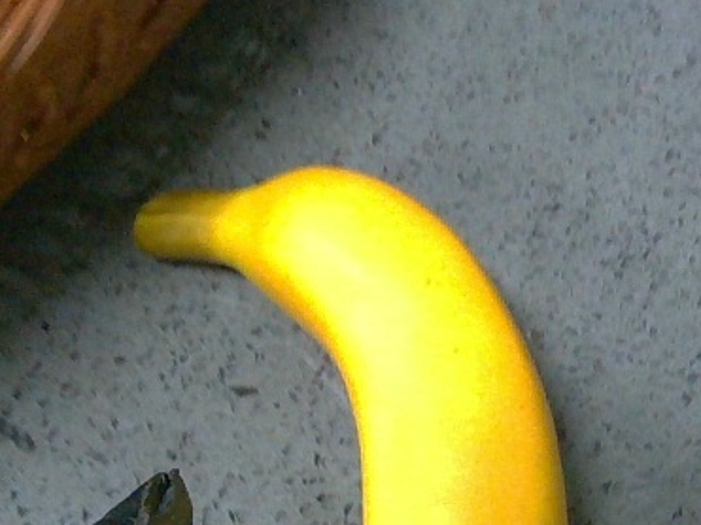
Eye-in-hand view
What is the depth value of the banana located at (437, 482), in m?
0.123
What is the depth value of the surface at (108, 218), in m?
0.206
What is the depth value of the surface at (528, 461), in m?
0.125
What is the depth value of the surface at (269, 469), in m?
0.165
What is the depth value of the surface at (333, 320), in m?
0.147
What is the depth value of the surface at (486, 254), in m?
0.186
